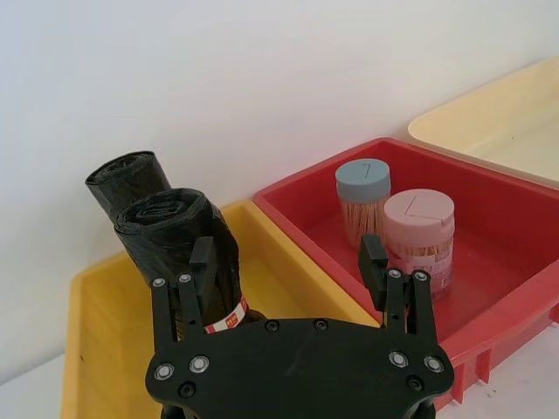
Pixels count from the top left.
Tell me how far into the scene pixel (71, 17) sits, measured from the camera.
9.6 inches.
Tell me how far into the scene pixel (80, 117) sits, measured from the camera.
10.6 inches.
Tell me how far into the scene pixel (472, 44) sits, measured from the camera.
17.2 inches.
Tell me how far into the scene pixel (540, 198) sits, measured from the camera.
10.3 inches.
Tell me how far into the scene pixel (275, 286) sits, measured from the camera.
13.1 inches.
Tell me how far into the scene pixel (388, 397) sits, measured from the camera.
3.7 inches.
